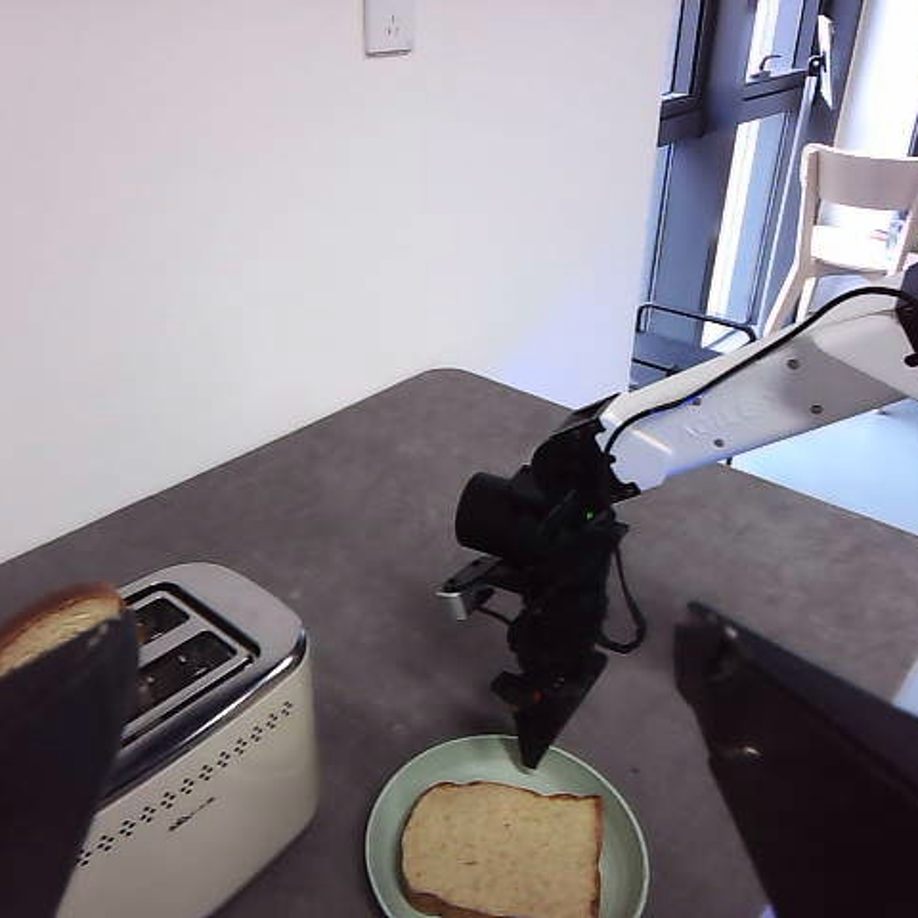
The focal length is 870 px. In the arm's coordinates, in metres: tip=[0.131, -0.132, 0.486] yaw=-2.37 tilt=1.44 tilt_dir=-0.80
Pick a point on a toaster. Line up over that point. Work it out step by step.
Toaster: pixel (188, 765)
Going straight down, the gripper lands: below the image
Error right in the image ≈ -0.023 m
Error up in the image ≈ -0.038 m, after correcting for the viewing angle (in raw pixels, the point is above the landing spot)
Image right, in the arm's axes = (cos(yaw), sin(yaw)) = (cos(-2.37), sin(-2.37)) = (-0.717, -0.697)
Image up, in the arm's axes = (-sin(yaw), cos(yaw)) = (0.697, -0.717)
Move = error right × image right + error up × image up = -0.023 × (-0.717, -0.697) + (-0.038) × (0.697, -0.717) = (-0.010, 0.043) m
Goal = tip + move = (0.131, -0.132) + (-0.010, 0.043) = (0.121, -0.089) m
Length of the move = √((-0.010)² + 0.043²) = 0.044 m
Lined up to begin with (within 0.02 m)? 0.044 ≥ 0.02, so no
